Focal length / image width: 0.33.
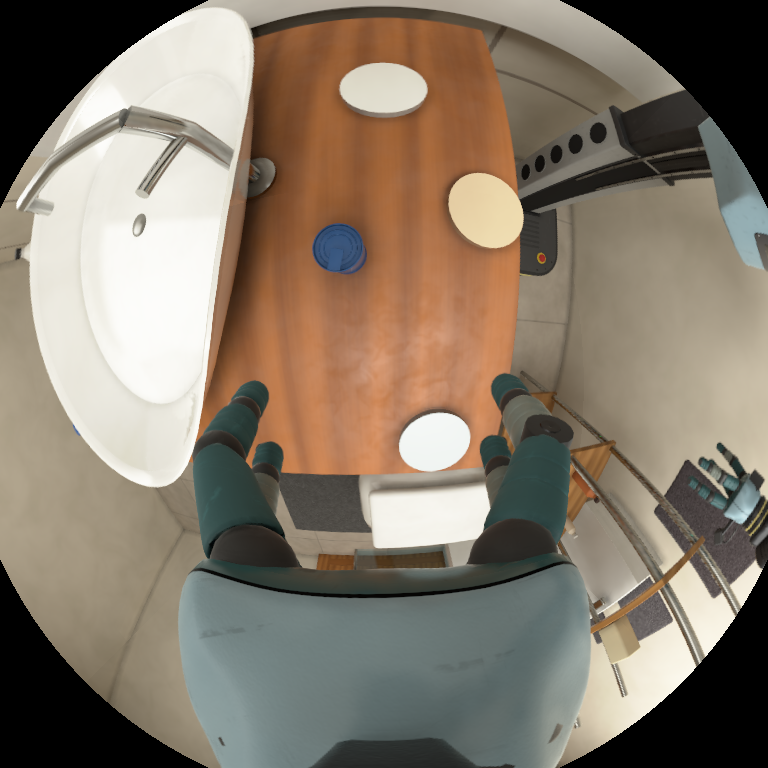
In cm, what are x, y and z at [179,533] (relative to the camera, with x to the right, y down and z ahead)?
(-234.3, 171.3, 188.1)

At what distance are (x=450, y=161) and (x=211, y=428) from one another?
40.8 centimetres

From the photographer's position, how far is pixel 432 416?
1.298 ft

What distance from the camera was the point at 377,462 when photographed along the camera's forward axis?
44.8cm

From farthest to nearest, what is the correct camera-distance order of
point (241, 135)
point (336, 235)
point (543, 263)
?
point (543, 263) → point (336, 235) → point (241, 135)

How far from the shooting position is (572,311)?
3.694ft

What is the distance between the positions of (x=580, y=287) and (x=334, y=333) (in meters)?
1.395

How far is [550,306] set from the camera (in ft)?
3.776

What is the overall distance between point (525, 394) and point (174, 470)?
0.414 m

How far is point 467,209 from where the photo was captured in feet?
0.899

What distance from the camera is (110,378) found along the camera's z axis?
324mm

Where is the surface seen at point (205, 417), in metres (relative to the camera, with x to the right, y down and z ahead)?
(-0.346, 0.065, 0.407)

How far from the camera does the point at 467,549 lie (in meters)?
1.754

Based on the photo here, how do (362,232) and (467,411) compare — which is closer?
(362,232)

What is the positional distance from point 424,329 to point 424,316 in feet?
0.062

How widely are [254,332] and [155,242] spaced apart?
27.1 cm

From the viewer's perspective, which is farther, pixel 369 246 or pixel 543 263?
pixel 543 263

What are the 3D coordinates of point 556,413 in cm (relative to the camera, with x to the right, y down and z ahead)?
(108.3, 18.5, 133.7)

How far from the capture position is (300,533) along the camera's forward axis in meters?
1.842

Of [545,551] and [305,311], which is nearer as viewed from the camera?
[545,551]

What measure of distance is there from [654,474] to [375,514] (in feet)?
3.954

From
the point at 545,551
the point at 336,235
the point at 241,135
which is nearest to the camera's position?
the point at 545,551

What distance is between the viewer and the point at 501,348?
368mm
